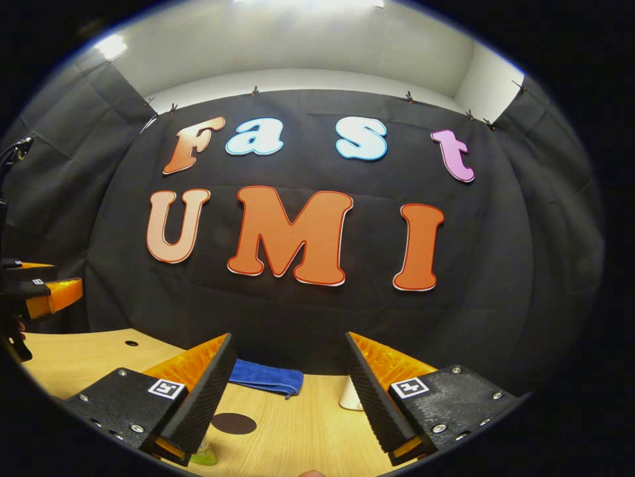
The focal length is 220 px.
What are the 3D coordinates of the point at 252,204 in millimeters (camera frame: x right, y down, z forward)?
(-190, -116, 598)

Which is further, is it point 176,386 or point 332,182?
point 332,182

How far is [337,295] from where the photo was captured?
1.816 feet

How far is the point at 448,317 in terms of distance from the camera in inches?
20.94

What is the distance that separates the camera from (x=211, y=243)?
1.922 feet

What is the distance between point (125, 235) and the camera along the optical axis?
23.45 inches

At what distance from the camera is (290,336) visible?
53.9 cm

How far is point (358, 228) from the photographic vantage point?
0.583 meters

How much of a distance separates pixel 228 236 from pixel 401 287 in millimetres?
526

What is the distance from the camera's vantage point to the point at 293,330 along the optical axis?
54.1 cm

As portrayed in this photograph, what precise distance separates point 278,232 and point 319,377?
0.527m

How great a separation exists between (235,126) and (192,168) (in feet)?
0.816

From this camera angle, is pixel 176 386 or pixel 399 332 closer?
pixel 176 386

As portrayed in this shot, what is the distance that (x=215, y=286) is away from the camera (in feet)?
1.859

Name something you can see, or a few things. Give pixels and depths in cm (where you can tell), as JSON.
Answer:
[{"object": "dark round coaster", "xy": [233, 423]}, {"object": "folded blue cloth", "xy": [266, 377], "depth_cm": 44.8}]

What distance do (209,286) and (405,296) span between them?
0.577m

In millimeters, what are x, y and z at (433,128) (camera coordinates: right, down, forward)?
(483, -489, 650)
